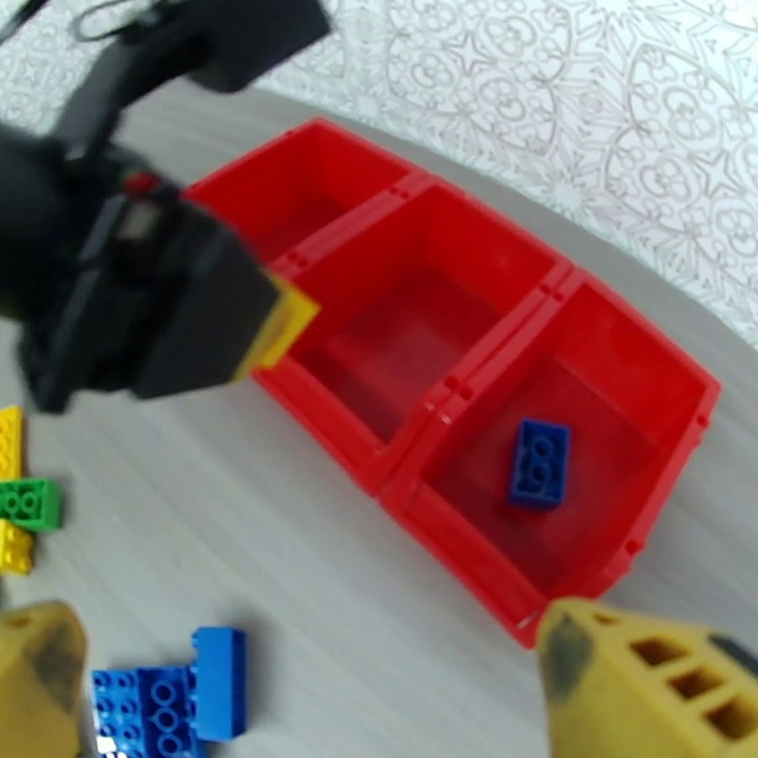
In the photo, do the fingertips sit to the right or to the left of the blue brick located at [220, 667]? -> right
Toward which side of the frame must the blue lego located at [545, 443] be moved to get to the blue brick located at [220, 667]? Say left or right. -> left
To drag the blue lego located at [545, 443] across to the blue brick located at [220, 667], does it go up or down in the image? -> down
